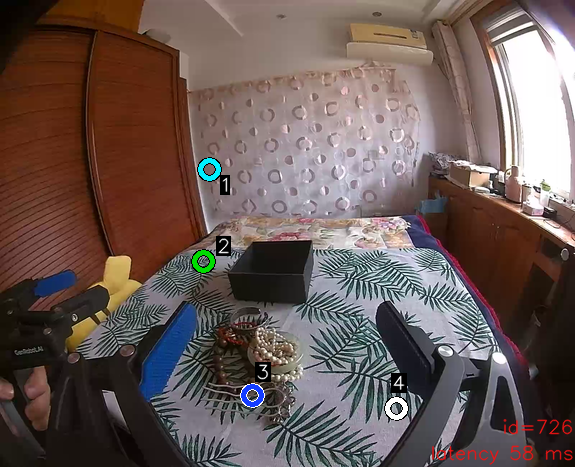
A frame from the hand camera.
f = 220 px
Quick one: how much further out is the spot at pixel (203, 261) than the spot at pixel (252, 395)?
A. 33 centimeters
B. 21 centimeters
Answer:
A. 33 centimeters
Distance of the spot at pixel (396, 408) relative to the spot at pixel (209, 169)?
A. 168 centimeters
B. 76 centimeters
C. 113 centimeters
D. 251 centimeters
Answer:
D. 251 centimeters
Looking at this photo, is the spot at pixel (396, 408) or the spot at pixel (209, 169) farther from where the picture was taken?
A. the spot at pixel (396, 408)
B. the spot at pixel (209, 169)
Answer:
B. the spot at pixel (209, 169)
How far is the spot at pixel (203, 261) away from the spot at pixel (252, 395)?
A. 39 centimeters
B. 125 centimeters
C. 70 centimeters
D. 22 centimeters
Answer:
A. 39 centimeters
